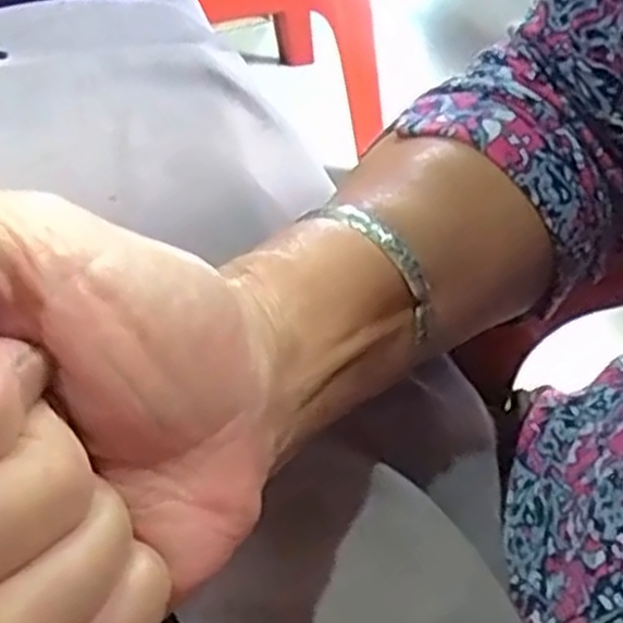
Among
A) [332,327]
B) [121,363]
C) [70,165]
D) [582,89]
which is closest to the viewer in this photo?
[121,363]

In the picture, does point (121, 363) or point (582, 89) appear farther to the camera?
point (582, 89)

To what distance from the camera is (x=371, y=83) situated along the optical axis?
1.15m

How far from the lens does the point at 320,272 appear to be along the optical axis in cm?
22.5

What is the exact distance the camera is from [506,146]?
0.948 feet

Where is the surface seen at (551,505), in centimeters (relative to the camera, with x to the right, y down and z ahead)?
(9.1, 7.3, 34.3)

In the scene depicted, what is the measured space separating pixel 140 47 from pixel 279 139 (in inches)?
3.29

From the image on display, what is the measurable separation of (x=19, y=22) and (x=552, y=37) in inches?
10.99

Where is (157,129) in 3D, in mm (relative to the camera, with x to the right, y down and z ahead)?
(-69, -82, 385)

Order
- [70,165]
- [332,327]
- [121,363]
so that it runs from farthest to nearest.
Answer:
[70,165], [332,327], [121,363]

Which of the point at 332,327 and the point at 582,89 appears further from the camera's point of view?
the point at 582,89

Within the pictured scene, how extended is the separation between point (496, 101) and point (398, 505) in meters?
0.14

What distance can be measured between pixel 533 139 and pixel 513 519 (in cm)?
14.7

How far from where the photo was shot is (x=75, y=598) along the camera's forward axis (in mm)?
150

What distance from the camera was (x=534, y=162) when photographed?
0.962 feet

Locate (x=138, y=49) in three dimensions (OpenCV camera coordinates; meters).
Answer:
(-0.085, -0.129, 0.419)

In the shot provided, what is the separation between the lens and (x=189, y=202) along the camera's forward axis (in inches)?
14.70

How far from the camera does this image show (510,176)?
288 mm

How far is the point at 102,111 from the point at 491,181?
0.19 meters

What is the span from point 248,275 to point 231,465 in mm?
49

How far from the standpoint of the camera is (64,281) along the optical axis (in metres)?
0.15

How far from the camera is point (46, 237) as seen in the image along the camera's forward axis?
0.15m
